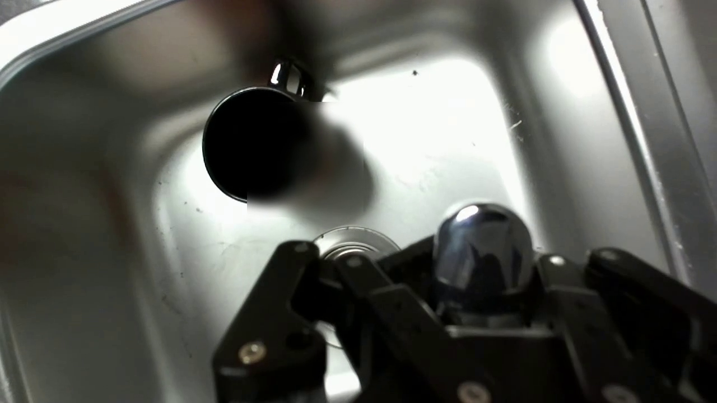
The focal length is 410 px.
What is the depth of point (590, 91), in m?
0.259
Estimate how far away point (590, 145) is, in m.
0.281
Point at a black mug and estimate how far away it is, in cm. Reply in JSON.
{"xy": [252, 142], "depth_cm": 30.8}
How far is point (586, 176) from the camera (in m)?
0.303
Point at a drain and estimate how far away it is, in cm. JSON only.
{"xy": [350, 241], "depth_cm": 40.2}
